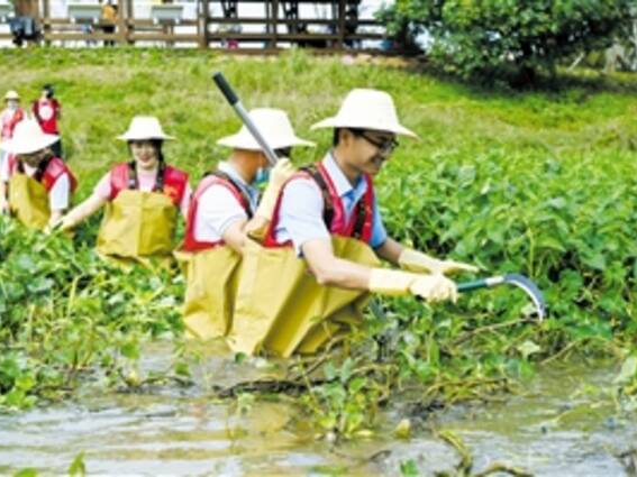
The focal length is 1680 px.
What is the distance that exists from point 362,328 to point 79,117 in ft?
63.9

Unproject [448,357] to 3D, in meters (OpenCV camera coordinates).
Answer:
(0.57, 0.52, 7.41)

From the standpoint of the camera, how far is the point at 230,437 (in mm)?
6374

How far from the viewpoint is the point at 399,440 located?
6227 mm

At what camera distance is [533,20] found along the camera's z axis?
3001 centimetres

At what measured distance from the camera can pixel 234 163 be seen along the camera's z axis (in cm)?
897

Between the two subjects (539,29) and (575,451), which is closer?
(575,451)

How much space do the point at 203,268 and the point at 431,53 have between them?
2302 cm

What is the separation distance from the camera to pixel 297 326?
7.37m

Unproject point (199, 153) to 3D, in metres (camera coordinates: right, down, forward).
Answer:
(-1.59, -1.14, 22.43)

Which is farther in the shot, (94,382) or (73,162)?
(73,162)

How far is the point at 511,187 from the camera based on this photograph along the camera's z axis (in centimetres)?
1027

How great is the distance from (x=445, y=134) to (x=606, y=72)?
1042 centimetres

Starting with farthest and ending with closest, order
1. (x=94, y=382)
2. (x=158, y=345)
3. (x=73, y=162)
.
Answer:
1. (x=73, y=162)
2. (x=158, y=345)
3. (x=94, y=382)

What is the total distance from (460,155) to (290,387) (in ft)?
23.3

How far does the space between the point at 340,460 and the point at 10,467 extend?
45.8 inches

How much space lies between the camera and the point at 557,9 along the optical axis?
1170 inches

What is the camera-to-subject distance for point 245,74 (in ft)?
97.7

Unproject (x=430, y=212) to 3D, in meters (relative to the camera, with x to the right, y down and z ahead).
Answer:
(0.69, -0.16, 10.31)

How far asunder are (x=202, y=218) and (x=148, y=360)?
0.92m

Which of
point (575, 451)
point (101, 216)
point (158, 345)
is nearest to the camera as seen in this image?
point (575, 451)

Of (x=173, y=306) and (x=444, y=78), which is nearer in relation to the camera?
(x=173, y=306)

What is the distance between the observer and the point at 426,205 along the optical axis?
10.3 meters
